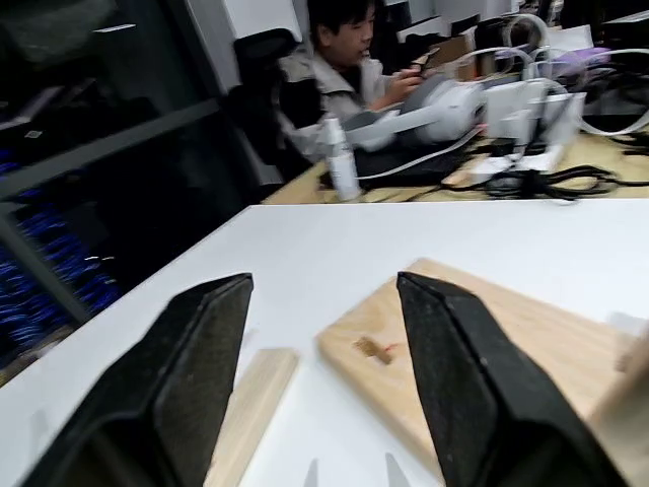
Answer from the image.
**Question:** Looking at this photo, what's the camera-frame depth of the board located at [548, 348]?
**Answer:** 8.0 in

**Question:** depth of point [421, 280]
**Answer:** 3.4 in

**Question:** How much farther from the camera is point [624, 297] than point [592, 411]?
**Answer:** 2.7 in

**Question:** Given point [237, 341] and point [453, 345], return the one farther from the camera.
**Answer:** point [237, 341]

